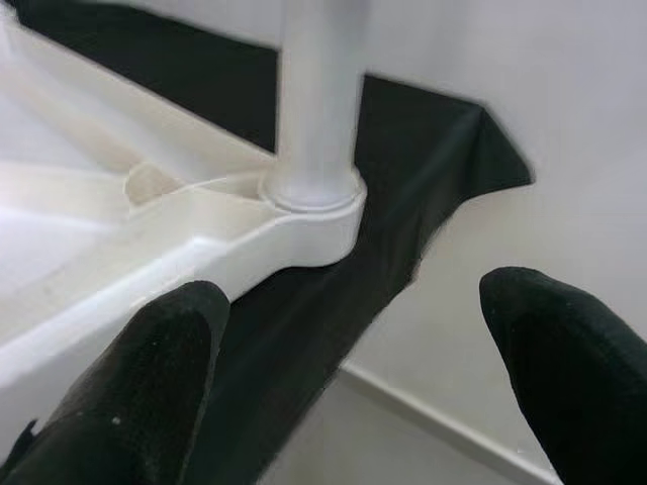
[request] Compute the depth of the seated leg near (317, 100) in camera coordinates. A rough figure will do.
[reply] 19cm
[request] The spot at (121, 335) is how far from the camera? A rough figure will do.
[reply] 7cm
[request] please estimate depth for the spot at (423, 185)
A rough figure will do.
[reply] 33cm
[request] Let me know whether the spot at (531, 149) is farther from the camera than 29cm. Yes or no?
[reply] yes
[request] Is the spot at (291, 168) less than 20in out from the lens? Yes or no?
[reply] yes
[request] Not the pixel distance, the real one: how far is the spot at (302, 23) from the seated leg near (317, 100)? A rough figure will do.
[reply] 3cm
